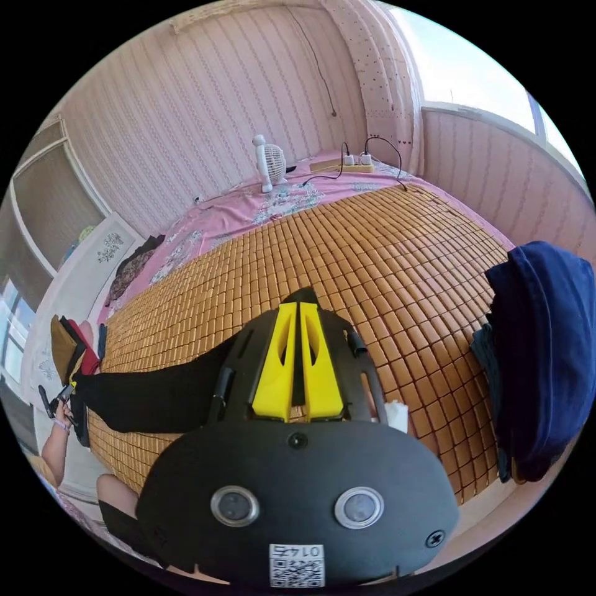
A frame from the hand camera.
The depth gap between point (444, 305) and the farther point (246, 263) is 27.2cm.
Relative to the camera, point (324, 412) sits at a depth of 5.7cm.
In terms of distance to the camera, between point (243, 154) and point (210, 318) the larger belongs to point (243, 154).
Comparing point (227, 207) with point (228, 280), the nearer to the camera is point (228, 280).
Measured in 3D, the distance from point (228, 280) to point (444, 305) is 56.3cm.
